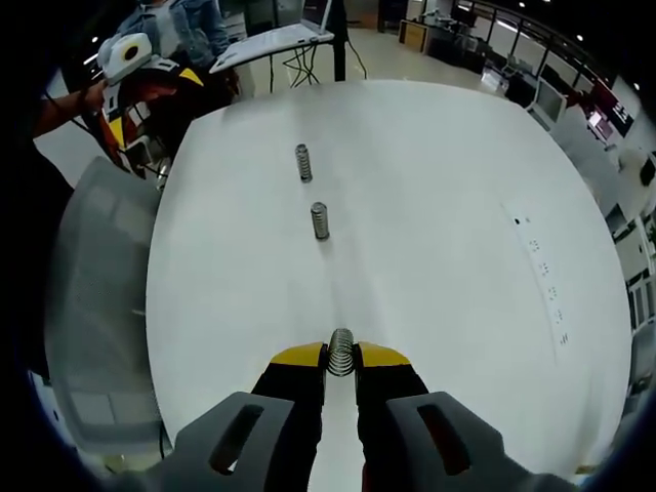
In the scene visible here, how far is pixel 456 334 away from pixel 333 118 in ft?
1.300

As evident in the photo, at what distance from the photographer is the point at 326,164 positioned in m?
0.298

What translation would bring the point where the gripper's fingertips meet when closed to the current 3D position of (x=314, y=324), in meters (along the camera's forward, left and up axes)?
(0.083, 0.026, -0.013)

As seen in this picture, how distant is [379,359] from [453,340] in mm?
159

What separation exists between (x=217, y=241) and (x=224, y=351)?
0.137 m

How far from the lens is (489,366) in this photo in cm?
17.8

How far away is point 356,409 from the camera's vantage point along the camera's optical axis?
17.1cm

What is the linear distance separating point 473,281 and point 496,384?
13.7cm

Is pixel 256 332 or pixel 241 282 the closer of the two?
pixel 256 332

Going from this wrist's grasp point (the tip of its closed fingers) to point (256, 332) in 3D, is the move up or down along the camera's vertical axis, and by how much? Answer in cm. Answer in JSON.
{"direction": "down", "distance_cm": 2.4}

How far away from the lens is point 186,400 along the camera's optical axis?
16.5 centimetres

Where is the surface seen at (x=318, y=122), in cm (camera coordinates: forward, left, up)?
(34.8, 3.3, 23.4)

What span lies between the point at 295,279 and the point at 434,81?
10.878 feet

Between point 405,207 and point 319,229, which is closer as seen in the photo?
point 319,229

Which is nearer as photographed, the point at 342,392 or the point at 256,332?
the point at 342,392

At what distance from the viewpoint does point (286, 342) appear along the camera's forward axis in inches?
7.91

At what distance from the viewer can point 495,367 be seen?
0.176 metres

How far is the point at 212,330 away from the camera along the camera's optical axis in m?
0.205

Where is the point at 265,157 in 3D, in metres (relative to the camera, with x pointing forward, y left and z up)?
(0.311, 0.112, 0.148)

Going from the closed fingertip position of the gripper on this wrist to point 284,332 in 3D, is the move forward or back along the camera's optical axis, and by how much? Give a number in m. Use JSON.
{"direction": "forward", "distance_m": 0.080}

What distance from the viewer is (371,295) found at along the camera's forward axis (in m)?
0.220

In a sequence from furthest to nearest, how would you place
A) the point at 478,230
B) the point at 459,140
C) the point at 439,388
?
the point at 459,140
the point at 478,230
the point at 439,388

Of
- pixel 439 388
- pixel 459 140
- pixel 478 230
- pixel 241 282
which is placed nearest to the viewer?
pixel 439 388

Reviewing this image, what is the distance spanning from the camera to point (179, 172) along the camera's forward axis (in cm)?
31.5

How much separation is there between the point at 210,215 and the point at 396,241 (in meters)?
0.251

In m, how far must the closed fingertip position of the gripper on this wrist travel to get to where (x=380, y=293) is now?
0.105

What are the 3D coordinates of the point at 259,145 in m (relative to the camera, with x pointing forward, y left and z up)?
(0.326, 0.132, 0.181)
